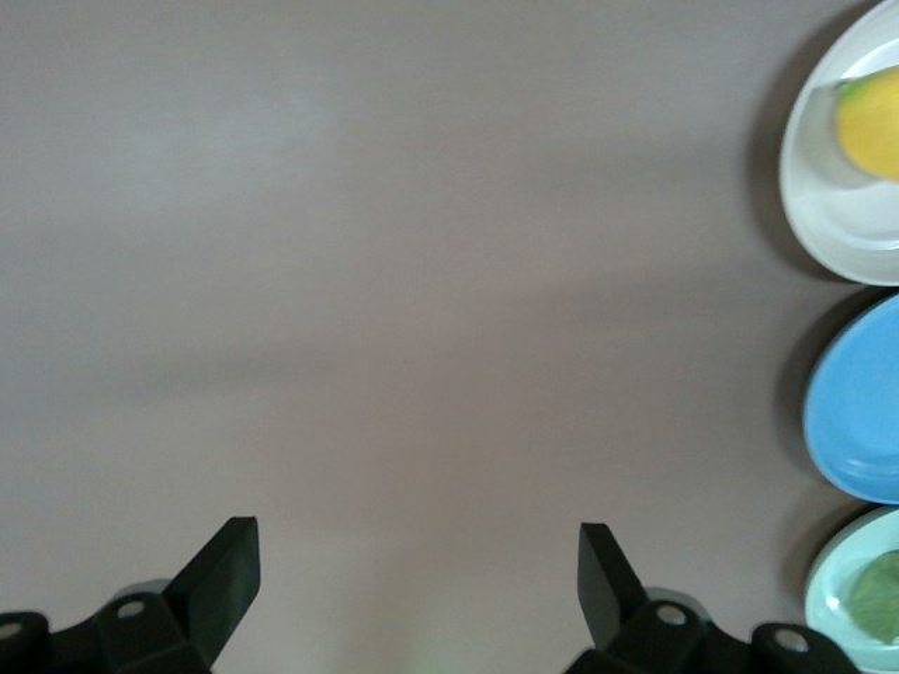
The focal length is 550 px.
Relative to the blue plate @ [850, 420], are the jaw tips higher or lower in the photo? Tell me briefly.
In the photo, the jaw tips appear lower than the blue plate @ [850, 420].
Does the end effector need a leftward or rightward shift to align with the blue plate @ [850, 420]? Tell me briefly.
Right for the blue plate @ [850, 420].
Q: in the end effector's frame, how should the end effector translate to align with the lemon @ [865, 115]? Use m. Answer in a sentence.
Move 0.27 meters right and 0.19 meters up to align with the lemon @ [865, 115].
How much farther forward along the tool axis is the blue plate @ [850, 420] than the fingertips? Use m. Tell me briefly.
Close to 0.27 meters.
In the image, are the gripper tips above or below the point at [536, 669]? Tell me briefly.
In the image, the gripper tips are above the point at [536, 669].
